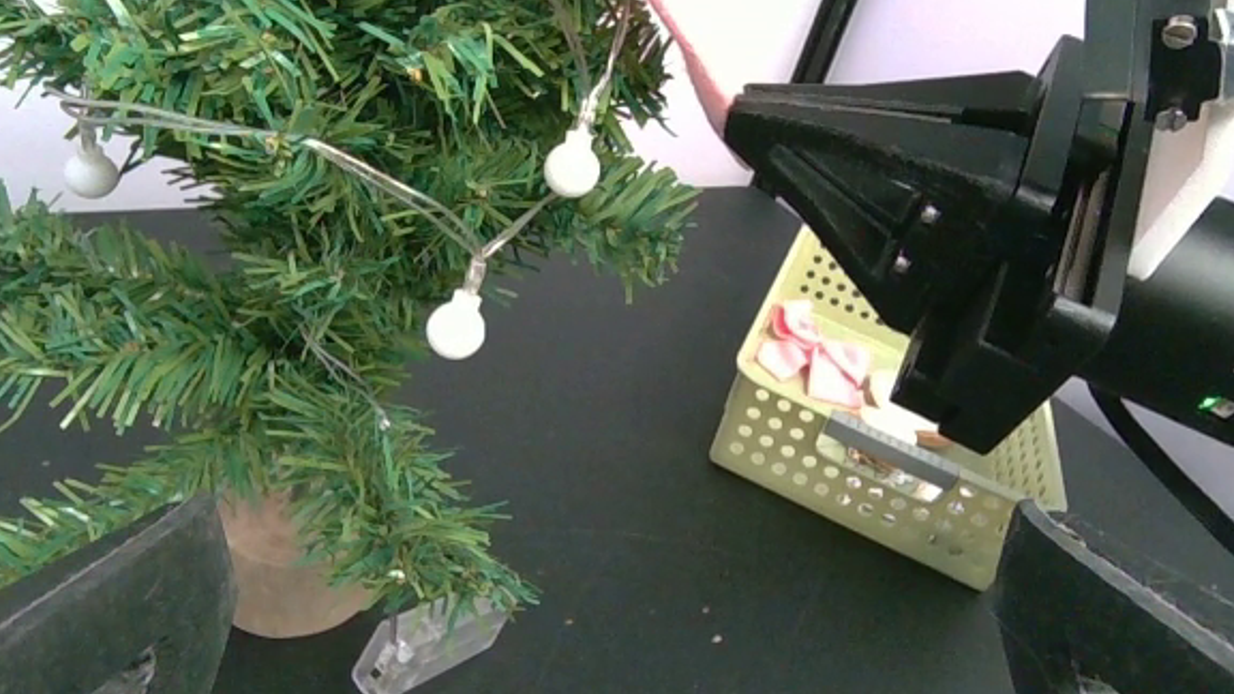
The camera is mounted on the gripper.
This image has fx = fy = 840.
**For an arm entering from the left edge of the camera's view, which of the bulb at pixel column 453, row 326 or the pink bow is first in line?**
the bulb

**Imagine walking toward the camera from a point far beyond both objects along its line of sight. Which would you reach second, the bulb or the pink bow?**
the bulb

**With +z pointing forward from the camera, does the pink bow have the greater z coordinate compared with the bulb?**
yes

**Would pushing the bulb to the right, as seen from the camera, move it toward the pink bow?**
yes

